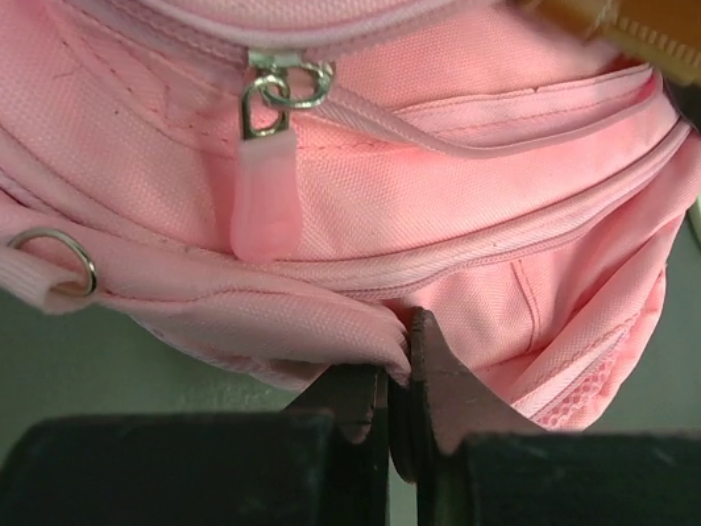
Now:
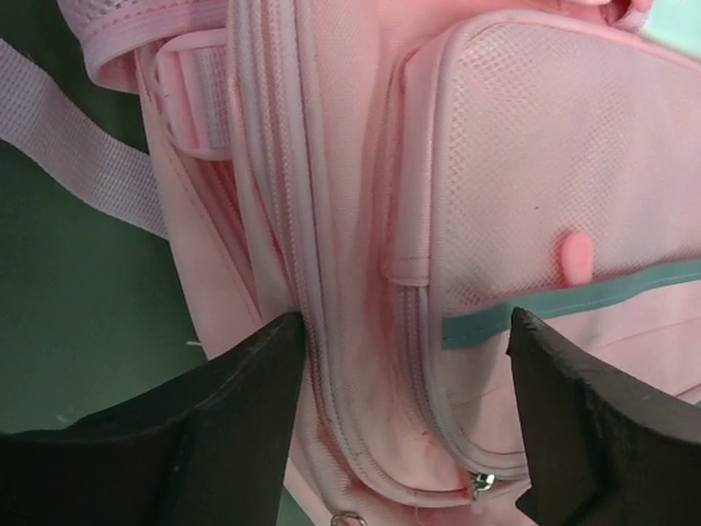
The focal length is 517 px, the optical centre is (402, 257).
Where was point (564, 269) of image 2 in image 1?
moved
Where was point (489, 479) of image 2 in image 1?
moved
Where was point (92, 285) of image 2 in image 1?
out of view
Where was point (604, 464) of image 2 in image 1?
on the gripper
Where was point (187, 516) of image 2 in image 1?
on the gripper
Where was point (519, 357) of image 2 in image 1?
on the gripper
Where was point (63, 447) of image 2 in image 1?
on the gripper
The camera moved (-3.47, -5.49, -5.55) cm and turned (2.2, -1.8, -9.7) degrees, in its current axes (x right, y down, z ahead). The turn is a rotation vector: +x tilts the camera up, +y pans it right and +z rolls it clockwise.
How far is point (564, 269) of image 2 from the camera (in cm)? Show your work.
Same point in image 1: it moved, so can't triangulate
Depth by eye: about 16.9 cm
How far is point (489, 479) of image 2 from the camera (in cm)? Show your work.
Same point in image 1: it moved, so can't triangulate
Depth by eye: about 15.7 cm
